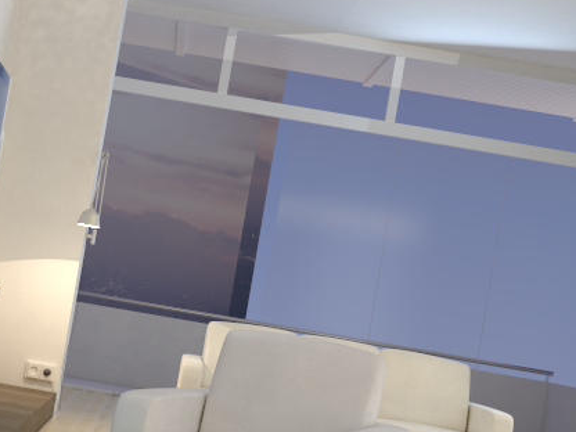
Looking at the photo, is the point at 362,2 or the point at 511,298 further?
the point at 511,298

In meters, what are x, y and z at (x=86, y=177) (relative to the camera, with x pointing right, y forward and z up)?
(-1.40, 8.46, 0.27)

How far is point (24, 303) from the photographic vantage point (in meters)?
8.35

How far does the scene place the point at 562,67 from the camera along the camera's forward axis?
1141 centimetres

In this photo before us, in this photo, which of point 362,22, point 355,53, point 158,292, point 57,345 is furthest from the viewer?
point 158,292

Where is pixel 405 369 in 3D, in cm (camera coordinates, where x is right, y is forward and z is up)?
(81, 866, -107)

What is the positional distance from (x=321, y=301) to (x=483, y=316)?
4.80 feet

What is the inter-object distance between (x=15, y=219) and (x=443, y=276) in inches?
174

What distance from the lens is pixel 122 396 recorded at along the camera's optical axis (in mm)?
4212

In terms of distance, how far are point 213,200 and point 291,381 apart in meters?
13.2

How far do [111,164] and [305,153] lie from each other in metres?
5.78

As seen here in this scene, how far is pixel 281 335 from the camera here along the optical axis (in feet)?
15.7

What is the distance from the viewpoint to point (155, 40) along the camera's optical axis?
1238cm

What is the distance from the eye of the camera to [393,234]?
11303 mm

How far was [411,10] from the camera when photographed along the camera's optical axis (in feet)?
33.6

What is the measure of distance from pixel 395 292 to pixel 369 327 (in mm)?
393

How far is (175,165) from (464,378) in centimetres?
919

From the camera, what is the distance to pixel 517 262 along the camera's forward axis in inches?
449

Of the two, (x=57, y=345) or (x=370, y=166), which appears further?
(x=370, y=166)

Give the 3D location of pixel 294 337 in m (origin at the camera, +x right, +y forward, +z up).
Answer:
(0.02, 4.78, -0.47)

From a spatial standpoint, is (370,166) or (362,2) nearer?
(362,2)

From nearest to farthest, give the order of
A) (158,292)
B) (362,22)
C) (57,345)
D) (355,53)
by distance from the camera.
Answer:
(57,345) < (362,22) < (355,53) < (158,292)

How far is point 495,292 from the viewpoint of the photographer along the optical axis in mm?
11360
